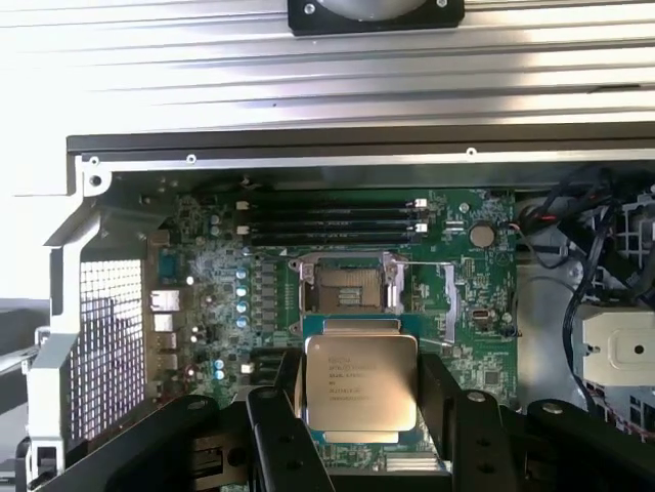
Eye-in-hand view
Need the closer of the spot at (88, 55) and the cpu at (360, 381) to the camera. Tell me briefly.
The cpu at (360, 381).
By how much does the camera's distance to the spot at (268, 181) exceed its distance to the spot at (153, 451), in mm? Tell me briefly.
About 255 millimeters.
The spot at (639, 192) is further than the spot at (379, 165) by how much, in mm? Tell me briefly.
About 86 millimeters further away.
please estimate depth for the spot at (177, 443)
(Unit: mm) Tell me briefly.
88 millimeters or so.
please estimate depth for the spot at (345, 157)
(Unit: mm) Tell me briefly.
Its depth is about 195 millimeters.
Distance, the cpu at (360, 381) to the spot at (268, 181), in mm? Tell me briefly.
It comes to 234 millimeters.
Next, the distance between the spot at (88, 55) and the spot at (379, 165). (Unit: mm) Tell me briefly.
Best guess: 346 millimeters.
